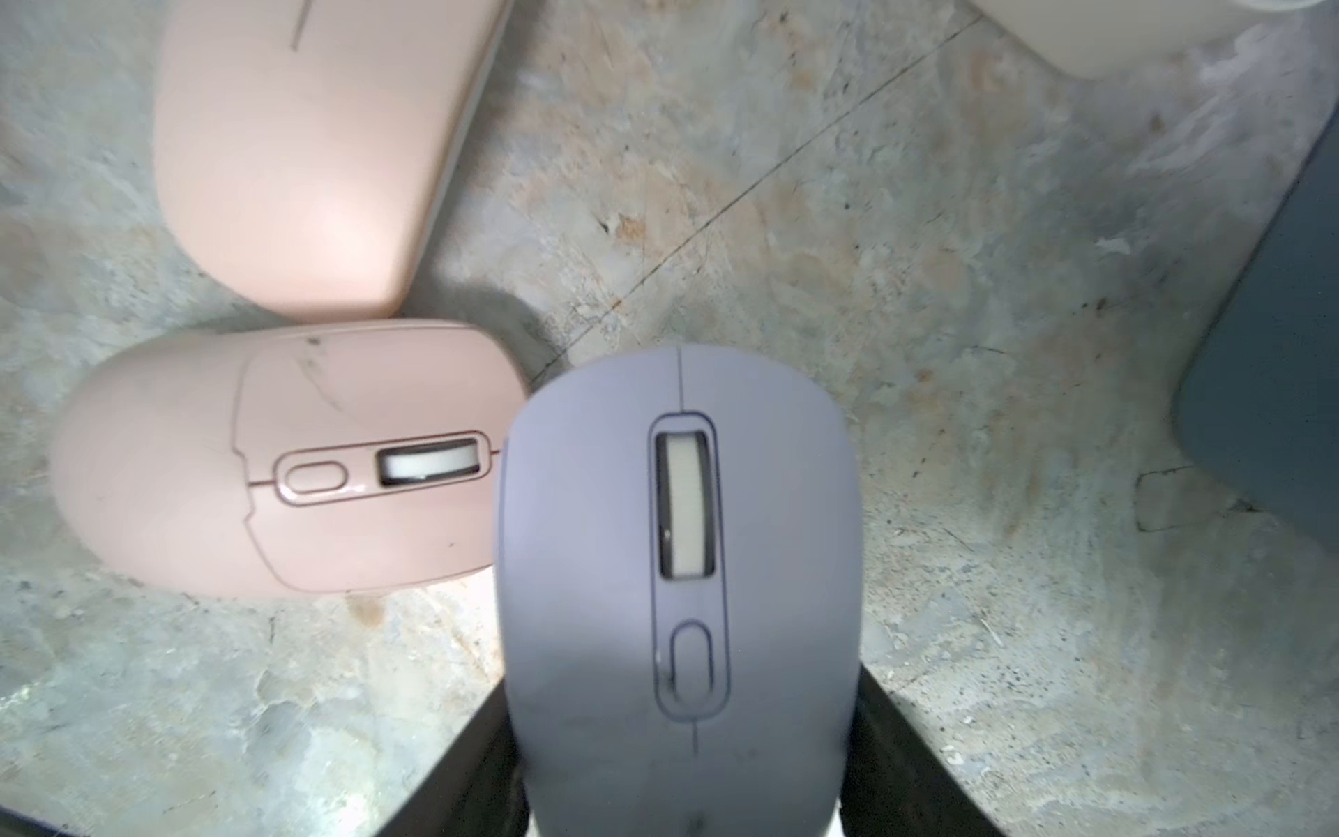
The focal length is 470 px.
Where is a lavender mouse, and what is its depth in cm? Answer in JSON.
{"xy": [680, 579], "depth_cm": 7.1}
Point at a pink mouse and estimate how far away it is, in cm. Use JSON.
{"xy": [291, 463], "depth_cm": 9.3}
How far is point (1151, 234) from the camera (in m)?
0.139
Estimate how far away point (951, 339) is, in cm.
13.9
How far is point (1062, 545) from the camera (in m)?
0.151
